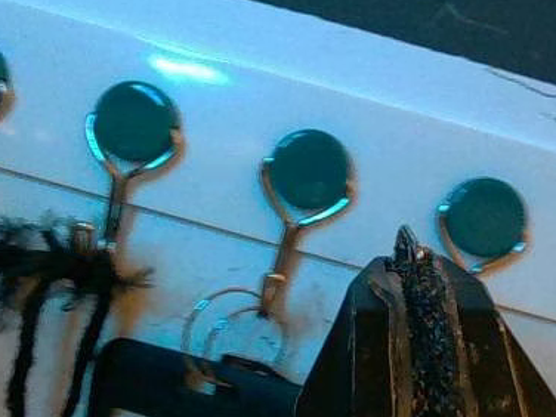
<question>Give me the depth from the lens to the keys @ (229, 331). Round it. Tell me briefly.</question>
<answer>0.15 meters or so.</answer>
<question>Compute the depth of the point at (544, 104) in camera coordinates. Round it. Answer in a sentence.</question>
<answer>I'd estimate 0.14 meters.</answer>
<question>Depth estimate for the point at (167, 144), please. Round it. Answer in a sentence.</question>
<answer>It's about 0.15 meters away.</answer>
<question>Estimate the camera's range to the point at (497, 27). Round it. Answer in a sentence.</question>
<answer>Its depth is about 0.14 meters.</answer>
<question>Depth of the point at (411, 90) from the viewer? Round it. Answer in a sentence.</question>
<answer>The point at (411, 90) sits about 0.14 meters away.</answer>
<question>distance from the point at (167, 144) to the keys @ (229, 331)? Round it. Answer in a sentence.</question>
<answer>It's about 0.05 meters.</answer>
